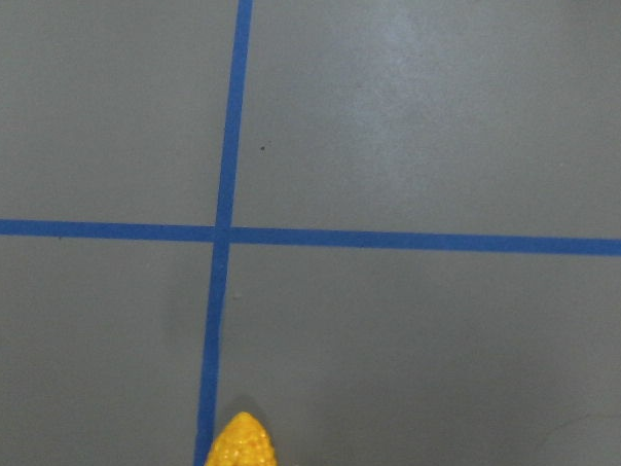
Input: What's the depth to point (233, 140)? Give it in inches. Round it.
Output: 12 in
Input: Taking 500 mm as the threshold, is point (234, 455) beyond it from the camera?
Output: No
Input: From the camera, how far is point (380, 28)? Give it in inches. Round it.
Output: 12 in
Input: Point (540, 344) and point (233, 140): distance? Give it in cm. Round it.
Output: 21 cm
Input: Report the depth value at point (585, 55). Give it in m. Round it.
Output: 0.30 m
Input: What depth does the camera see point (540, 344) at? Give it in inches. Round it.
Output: 10 in
